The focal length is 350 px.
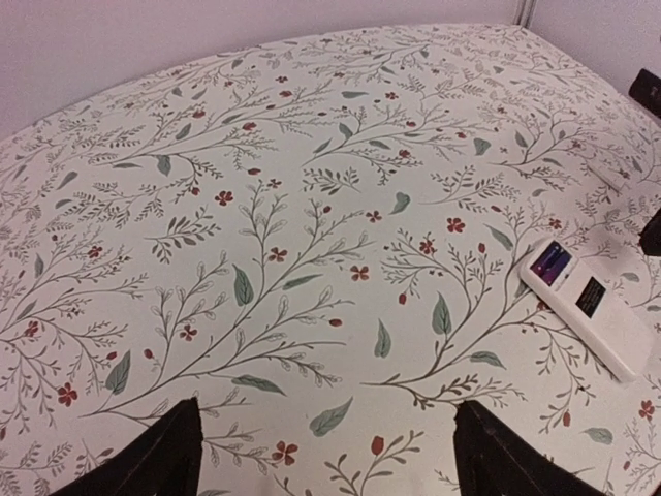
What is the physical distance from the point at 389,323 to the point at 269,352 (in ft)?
0.27

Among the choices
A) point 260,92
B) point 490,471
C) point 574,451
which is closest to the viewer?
point 490,471

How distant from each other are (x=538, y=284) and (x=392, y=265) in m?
0.11

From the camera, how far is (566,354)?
0.684ft

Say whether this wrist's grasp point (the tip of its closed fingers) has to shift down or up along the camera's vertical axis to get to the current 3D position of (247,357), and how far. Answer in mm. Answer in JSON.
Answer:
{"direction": "down", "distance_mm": 22}

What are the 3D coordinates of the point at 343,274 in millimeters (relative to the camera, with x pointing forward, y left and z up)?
(253, -11, -22)

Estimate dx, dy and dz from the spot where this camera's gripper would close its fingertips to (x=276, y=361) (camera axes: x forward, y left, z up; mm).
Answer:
(121, 33, -23)

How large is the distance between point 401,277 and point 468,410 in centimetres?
16.5

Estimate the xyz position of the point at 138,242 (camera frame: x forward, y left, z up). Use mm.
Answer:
(270, 160, 1)

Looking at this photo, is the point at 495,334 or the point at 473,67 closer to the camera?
the point at 495,334

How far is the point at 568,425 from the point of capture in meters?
0.18

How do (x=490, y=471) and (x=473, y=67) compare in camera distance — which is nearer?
(x=490, y=471)

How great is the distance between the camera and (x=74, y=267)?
256 millimetres

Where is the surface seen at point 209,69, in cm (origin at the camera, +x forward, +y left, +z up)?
(44.9, 17.1, 25.1)

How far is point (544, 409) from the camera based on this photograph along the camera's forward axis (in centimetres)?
18.7

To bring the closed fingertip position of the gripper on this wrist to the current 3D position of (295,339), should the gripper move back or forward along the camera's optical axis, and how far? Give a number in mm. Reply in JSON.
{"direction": "forward", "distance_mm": 130}

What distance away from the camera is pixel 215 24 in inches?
17.83

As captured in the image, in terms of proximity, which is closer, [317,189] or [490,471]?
[490,471]

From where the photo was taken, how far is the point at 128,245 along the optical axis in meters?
0.27

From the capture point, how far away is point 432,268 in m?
0.25

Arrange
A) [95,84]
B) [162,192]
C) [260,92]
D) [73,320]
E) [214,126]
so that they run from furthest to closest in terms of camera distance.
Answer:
1. [95,84]
2. [260,92]
3. [214,126]
4. [162,192]
5. [73,320]

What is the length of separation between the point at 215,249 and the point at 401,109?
0.847 ft

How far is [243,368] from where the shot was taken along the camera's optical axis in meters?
0.21

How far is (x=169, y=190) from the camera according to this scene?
0.30 metres

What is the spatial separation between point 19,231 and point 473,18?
866 millimetres

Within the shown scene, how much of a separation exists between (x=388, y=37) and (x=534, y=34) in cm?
38.7

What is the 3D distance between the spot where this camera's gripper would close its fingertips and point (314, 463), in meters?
0.11
